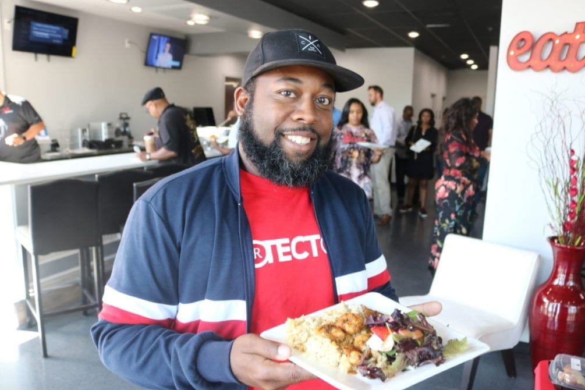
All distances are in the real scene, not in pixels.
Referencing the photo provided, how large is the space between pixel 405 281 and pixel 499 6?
376cm

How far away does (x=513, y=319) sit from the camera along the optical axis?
8.81ft

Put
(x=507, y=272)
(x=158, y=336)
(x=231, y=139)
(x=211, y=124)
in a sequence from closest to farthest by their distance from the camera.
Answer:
(x=158, y=336), (x=507, y=272), (x=231, y=139), (x=211, y=124)

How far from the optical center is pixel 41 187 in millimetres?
2882

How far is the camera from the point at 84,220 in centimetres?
312

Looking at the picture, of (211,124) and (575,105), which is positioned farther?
(211,124)

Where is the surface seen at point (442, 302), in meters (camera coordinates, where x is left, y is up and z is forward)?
(-0.87, -0.62, 2.81)

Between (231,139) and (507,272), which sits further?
(231,139)

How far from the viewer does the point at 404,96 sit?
9.69 m

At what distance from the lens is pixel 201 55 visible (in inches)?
360

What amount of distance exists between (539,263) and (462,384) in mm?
839

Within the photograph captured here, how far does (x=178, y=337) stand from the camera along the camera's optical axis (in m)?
0.96

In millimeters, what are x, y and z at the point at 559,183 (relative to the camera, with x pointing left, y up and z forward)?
(-1559, 66, 2843)

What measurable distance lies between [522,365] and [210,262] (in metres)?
2.67

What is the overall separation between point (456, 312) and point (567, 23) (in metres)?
1.78

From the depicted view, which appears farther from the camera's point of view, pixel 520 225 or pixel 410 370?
pixel 520 225

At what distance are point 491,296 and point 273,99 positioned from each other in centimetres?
223

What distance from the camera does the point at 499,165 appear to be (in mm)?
3096

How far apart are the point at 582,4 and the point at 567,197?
112cm

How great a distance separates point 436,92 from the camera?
13240mm

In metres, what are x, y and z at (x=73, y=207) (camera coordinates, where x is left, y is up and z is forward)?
(1.37, -0.08, 3.04)

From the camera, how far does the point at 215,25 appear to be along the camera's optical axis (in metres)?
6.55

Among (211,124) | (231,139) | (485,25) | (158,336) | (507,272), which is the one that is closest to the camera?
(158,336)
